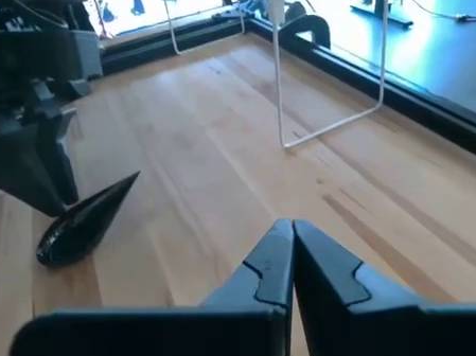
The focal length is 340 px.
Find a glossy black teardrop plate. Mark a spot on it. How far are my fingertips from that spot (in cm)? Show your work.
Where the fingertips would meet: pixel (296, 230), depth ≈ 10.9 cm
Glossy black teardrop plate: pixel (73, 235), depth ≈ 25.7 cm
Forward = object depth − fingertip depth = 25.7 − 10.9 = 14.8 cm
Right of the fingertips ≈ -15.4 cm
Down from the fingertips ≈ 2.9 cm
Total distance = √(forward² + right² + down²) = √(14.8² + (-15.4)² + 2.9²) = 21.6 cm
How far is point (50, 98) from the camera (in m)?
0.278
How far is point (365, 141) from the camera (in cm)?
33.3
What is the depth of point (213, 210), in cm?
28.6
